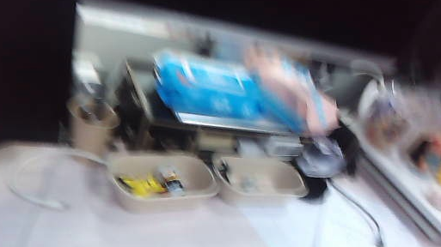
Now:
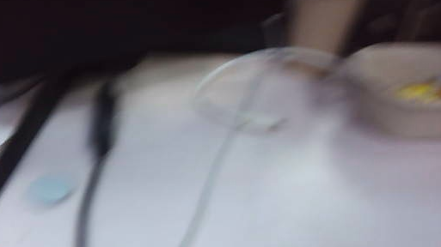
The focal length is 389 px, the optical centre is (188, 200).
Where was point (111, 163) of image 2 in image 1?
out of view
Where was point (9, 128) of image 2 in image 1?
out of view
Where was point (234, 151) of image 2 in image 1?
[36, 225]
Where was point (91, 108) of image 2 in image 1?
out of view
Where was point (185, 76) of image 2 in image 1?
[0, 163]
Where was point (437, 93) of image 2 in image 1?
[156, 184]
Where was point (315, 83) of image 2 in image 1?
[91, 169]
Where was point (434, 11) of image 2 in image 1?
[154, 136]
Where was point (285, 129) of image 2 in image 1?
[69, 207]
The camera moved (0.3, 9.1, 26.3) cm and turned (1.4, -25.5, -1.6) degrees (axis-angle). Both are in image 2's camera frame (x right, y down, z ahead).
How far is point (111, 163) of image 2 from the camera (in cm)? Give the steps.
Match in image 1: out of view, so can't triangulate
Depth by eye ~ 32.1 cm
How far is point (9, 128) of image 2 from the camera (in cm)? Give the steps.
Match in image 1: out of view, so can't triangulate
Depth by eye ~ 35.4 cm
